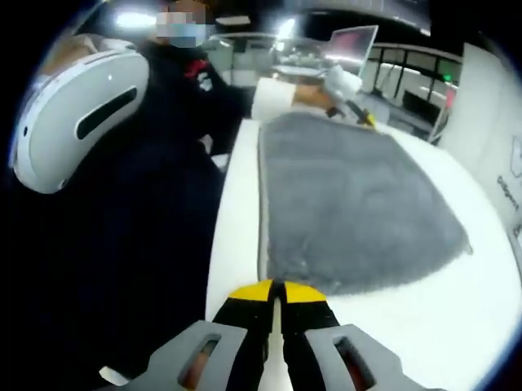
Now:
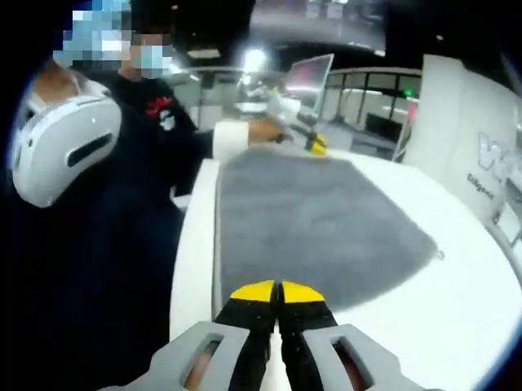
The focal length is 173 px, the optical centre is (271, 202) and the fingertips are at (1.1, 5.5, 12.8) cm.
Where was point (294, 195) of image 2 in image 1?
[340, 164]
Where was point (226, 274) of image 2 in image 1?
[274, 246]
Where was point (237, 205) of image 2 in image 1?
[284, 169]
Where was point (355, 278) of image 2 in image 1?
[394, 260]
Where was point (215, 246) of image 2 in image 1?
[262, 212]
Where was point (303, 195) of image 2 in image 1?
[348, 165]
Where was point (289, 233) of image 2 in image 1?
[338, 203]
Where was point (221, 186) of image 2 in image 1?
[264, 147]
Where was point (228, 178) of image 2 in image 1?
[272, 140]
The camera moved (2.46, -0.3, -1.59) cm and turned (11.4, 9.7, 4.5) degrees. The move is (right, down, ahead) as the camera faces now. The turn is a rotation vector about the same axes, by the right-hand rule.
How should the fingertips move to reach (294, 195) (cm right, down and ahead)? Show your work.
Match in image 1: (340, 164)
Lens distortion: too large to triangulate
Depth by eye: about 27.1 cm
Right of the camera = (x - centre x) * depth / focal length = (294 - 271) * 27.1 / 173 = 3.6 cm
Down from the camera = (y - centre y) * depth / focal length = (195 - 202) * 27.1 / 173 = -1.1 cm
From the fingertips = (right, down, depth) - fingertips = (3.6, -1.1, 27.1) - (1.1, 5.5, 12.8) = (2.5, -6.6, 14.3) cm
If I closed now, would that point be between the fingertips? no
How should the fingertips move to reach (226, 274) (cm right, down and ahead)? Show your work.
Match in image 1: (274, 246)
Lens distortion: too large to triangulate
Depth by eye: about 15.1 cm
Right of the camera: about -4.3 cm
Down from the camera: about 6.8 cm
From the fingertips = (right, down, depth) - fingertips = (-4.3, 6.8, 15.1) - (1.1, 5.5, 12.8) = (-5.4, 1.3, 2.3) cm
If I closed now, would that point be between the fingertips? no
